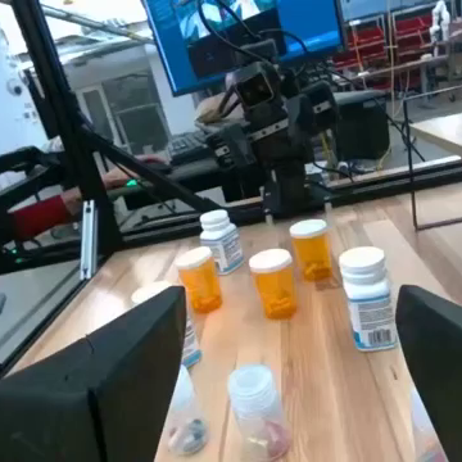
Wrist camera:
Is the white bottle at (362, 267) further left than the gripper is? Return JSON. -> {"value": false}
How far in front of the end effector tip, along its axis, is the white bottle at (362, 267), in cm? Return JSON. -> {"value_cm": 21.6}
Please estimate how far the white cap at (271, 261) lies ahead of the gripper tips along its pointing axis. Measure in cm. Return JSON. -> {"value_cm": 30.4}
